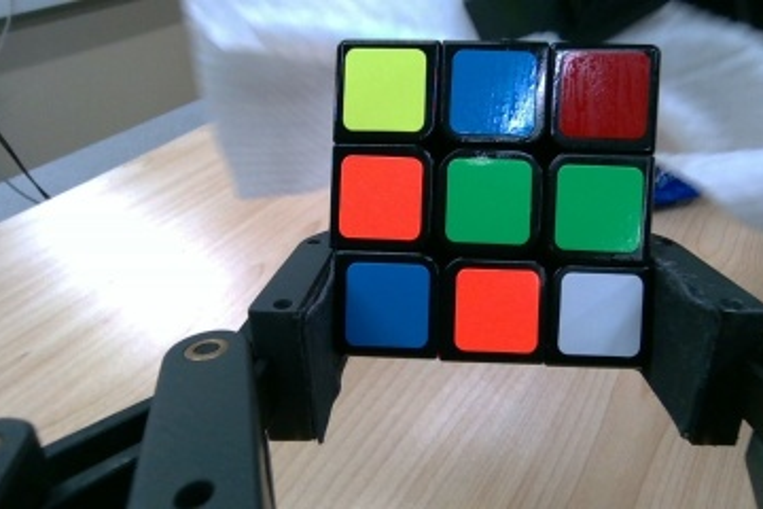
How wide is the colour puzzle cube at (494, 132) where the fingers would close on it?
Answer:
About 5.9 centimetres, judging by the image.
